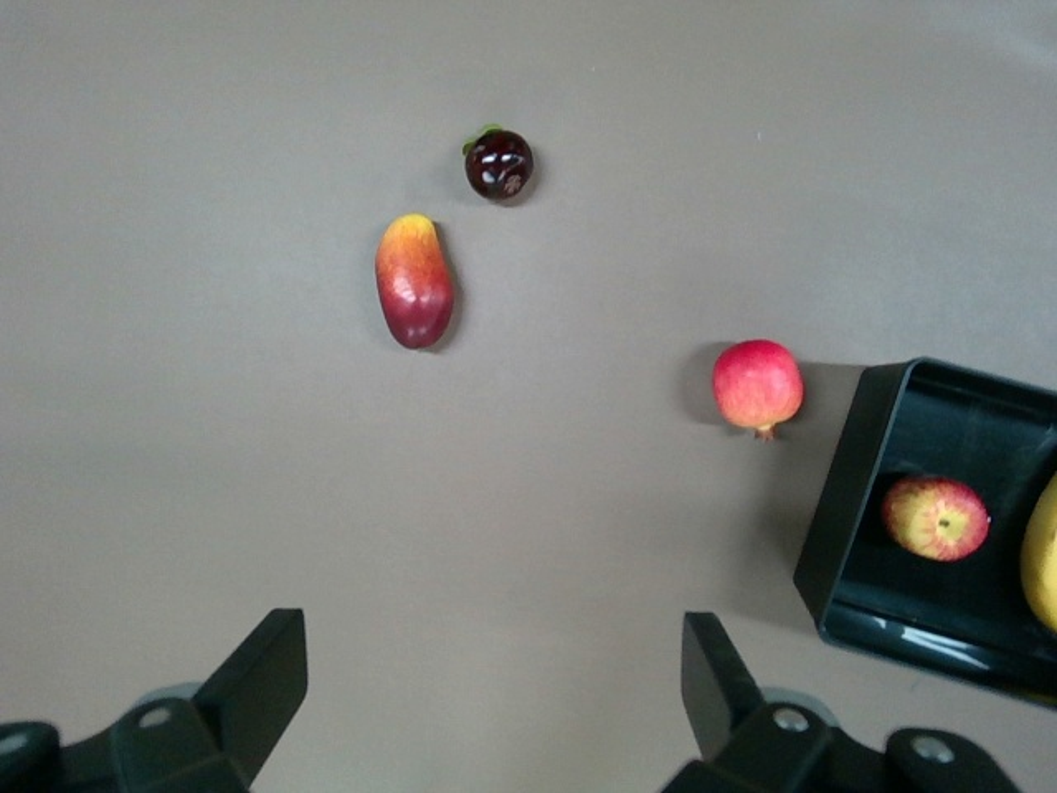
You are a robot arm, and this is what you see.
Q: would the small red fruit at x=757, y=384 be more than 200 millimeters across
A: nope
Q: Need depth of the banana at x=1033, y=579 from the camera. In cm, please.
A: 55.6
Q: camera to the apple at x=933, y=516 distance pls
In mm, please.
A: 528
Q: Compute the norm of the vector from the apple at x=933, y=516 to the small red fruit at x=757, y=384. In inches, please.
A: 7.3
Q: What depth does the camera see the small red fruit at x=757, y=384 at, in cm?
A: 53.0
